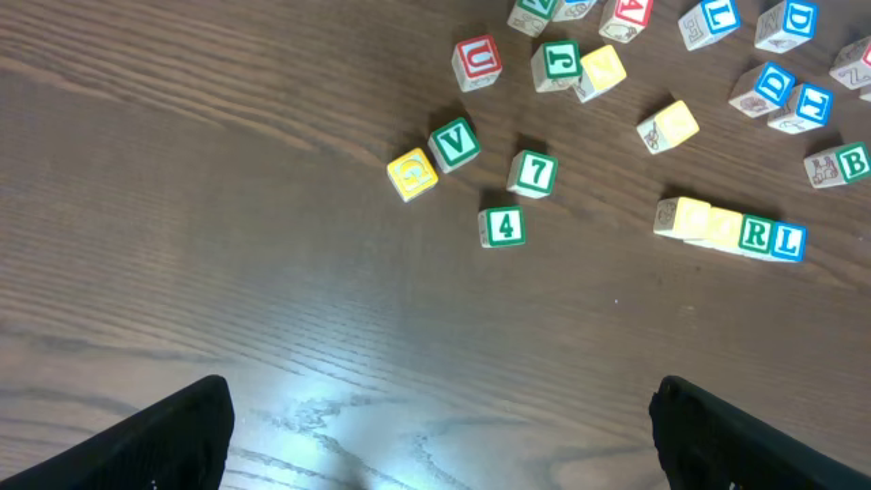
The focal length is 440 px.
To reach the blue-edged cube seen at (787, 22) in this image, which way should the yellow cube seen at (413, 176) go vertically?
up
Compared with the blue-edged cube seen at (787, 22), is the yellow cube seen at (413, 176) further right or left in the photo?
left
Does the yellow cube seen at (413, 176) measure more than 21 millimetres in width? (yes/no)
yes
